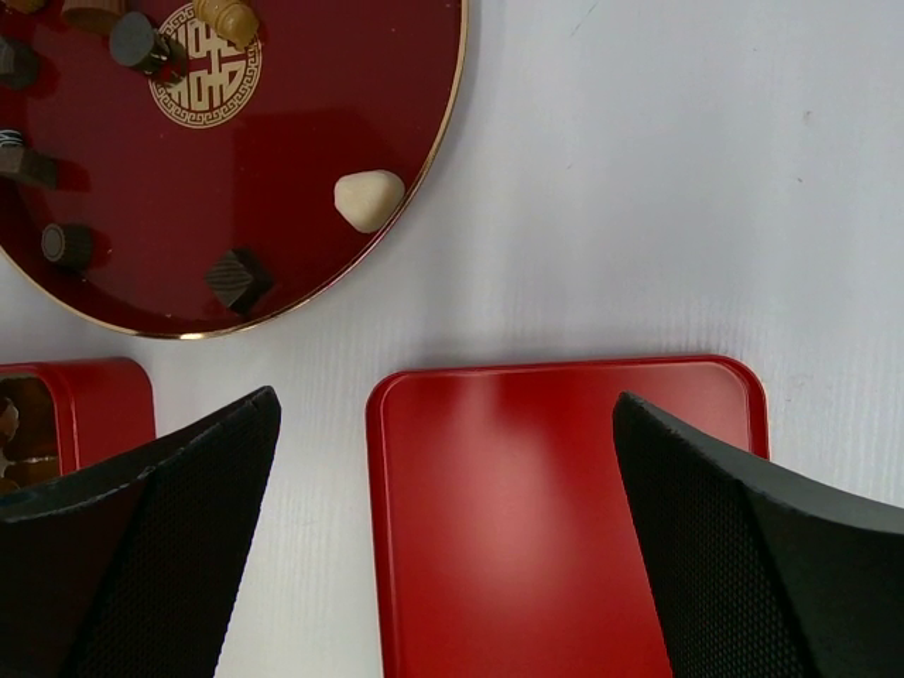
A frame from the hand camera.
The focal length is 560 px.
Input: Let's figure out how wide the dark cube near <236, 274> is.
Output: Somewhere near 27 mm.
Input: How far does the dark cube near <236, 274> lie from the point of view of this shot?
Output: The camera is 280 mm from the dark cube near <236, 274>.
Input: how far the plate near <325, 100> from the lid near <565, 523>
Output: That's roughly 244 mm.
